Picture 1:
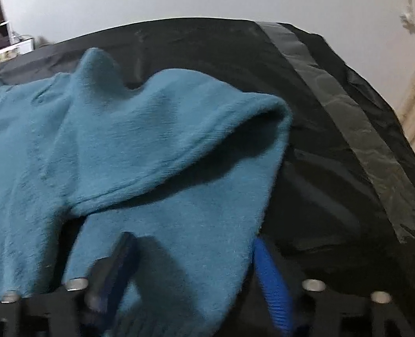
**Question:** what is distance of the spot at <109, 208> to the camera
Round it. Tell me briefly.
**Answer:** Close to 14 cm.

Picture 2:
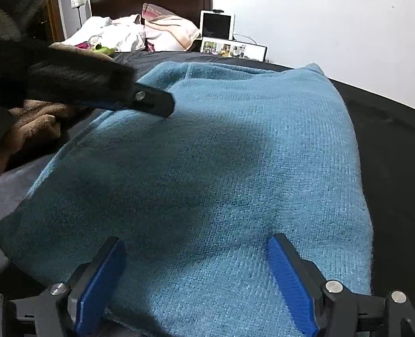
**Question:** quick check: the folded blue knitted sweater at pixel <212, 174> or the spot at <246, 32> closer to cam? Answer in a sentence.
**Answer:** The folded blue knitted sweater at pixel <212, 174> sits closer.

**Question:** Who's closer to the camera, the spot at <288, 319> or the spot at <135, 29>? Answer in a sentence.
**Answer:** Pretty sure it's the spot at <288, 319>.

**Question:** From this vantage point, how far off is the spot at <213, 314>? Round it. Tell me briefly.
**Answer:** Estimated at 9 cm.

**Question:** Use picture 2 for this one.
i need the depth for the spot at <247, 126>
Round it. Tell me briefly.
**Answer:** Roughly 17 cm.

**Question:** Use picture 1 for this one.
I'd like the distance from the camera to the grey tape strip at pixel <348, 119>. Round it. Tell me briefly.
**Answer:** About 23 cm from the camera.

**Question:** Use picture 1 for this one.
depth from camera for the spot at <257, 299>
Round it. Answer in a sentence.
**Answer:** The spot at <257, 299> sits about 12 cm away.

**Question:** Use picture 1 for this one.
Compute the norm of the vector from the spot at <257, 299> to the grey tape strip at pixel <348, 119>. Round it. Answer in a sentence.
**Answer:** My estimate is 21 cm.

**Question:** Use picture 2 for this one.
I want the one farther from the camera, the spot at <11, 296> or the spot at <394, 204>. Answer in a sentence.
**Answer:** The spot at <394, 204> is further away.

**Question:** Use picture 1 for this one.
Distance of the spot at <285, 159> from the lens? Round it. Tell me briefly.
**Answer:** Close to 19 cm.

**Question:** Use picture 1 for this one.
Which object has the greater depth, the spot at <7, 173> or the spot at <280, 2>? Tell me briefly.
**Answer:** The spot at <280, 2>, by depth.

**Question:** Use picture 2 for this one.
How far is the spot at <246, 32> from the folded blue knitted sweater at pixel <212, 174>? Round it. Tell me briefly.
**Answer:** Looks like 111 cm.

